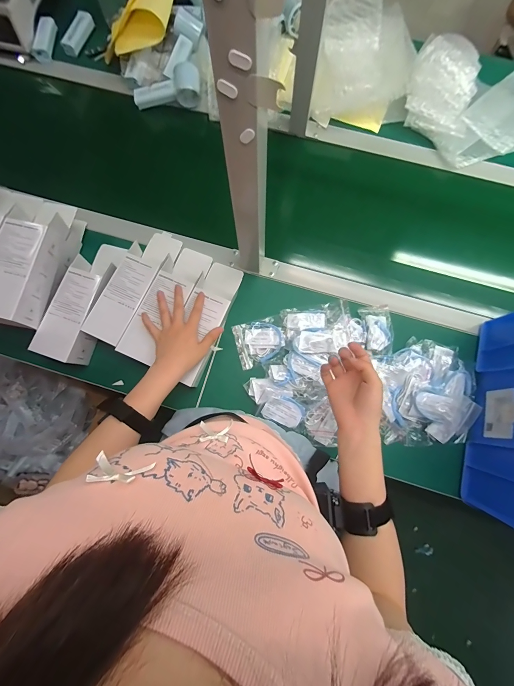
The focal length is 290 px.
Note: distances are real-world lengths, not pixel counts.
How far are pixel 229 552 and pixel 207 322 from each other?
36.6 cm

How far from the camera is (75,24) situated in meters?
0.700

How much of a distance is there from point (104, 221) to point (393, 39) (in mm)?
743

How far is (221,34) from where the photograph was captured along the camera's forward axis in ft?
0.704

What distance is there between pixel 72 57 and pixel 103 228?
0.464 m

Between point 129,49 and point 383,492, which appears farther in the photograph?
point 129,49

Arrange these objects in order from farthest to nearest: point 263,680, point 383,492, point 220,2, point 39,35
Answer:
point 39,35 > point 383,492 > point 220,2 > point 263,680

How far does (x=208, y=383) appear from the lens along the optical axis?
55.9cm

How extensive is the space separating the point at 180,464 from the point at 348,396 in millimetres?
247

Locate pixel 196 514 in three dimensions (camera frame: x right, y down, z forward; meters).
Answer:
(-0.042, 0.120, 0.206)

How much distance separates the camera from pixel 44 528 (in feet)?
0.573

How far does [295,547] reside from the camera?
8.23 inches

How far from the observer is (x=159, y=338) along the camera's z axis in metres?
0.477

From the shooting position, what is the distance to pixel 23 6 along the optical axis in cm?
66.0

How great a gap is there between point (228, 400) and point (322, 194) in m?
0.689

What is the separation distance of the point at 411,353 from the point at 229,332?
0.341m

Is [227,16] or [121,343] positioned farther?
[121,343]

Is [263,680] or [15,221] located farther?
[15,221]

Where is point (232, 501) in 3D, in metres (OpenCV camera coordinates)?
(-0.019, 0.122, 0.225)

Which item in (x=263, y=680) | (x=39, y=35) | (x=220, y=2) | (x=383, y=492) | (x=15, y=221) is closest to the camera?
(x=263, y=680)

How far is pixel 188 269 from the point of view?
0.604 m

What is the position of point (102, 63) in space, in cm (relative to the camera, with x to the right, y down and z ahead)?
(-37.5, -67.9, 71.4)

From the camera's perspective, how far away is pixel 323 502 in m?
0.369
